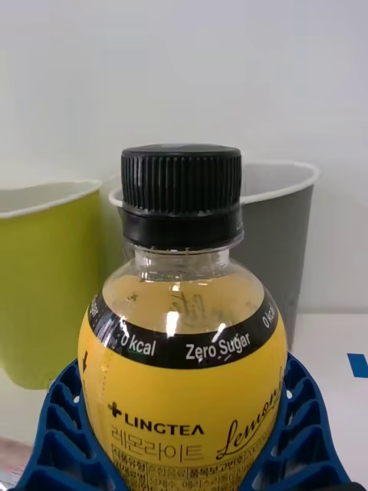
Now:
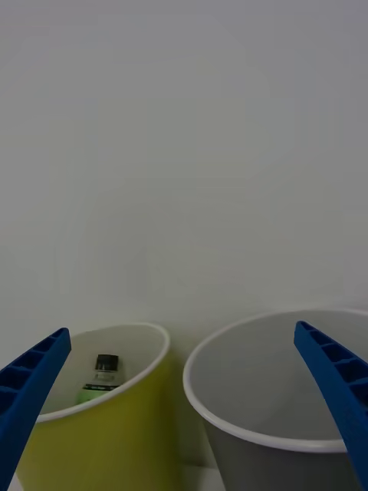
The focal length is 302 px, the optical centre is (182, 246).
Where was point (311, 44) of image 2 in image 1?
out of view
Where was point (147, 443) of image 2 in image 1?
[71, 256]
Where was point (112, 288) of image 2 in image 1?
[35, 138]
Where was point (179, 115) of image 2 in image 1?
out of view
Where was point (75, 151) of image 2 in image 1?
out of view
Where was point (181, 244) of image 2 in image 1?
[106, 87]
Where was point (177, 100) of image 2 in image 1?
out of view
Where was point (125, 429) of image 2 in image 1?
[49, 239]
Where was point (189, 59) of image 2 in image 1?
out of view
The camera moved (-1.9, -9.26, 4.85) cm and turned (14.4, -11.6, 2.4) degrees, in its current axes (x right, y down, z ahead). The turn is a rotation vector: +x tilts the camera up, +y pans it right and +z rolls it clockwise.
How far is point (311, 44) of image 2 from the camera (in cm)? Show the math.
In image 1: out of view, so can't triangulate
Estimated depth ≈ 29.2 cm
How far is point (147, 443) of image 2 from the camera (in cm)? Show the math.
In image 1: (71, 256)
Lens distortion: small
Without the rotation = (71, 256) rotated by (-14.4, 11.6, -2.4) degrees = (136, 335)
Parallax in y = 335 − 443 = -108 px
Pixels from centre = 335 − 246 = 89 px
Depth = (focal length × move down − pixels from centre × move ahead) / parallax = (302 × (-9.26) − 89 × 4.85) / (-108) = (-2796.52 − 431.65) / (-108) = -3228.17 / (-108) = 29.9 cm
